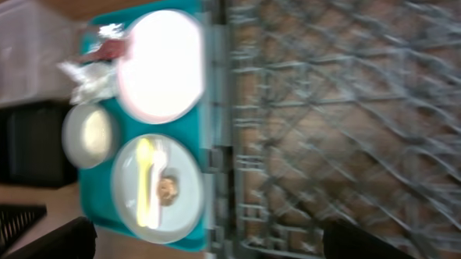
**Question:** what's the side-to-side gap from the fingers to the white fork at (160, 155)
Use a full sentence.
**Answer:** The sideways correction needed to align the end effector with the white fork at (160, 155) is 0.086 meters left.

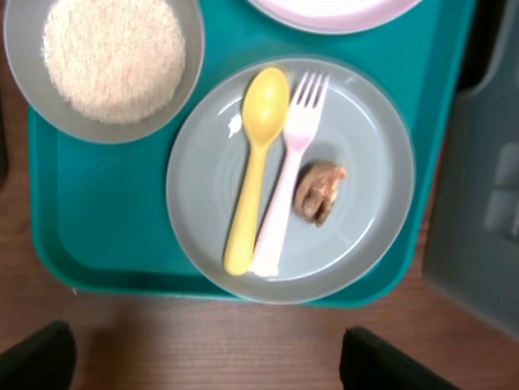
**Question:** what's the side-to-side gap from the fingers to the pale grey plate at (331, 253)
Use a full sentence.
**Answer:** The sideways correction needed to align the end effector with the pale grey plate at (331, 253) is 0.102 meters right.

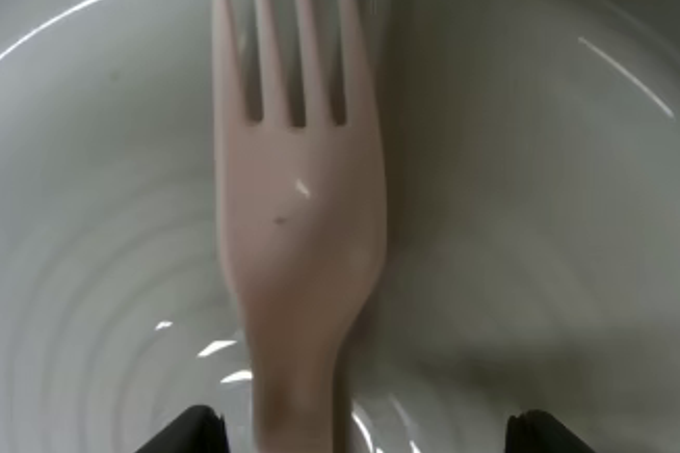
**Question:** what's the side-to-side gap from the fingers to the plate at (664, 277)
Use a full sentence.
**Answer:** The sideways correction needed to align the end effector with the plate at (664, 277) is 0.044 meters right.

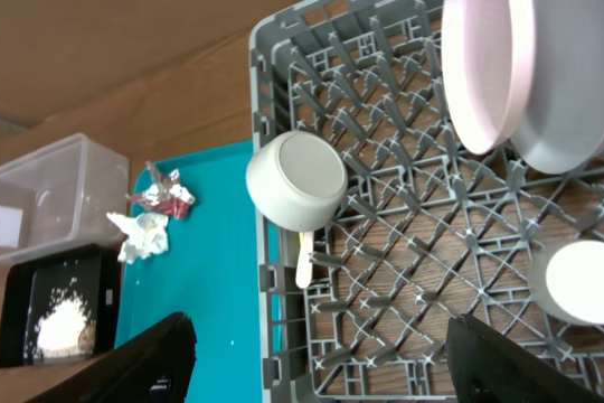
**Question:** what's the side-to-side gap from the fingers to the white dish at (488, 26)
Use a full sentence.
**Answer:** The sideways correction needed to align the end effector with the white dish at (488, 26) is 0.159 meters right.

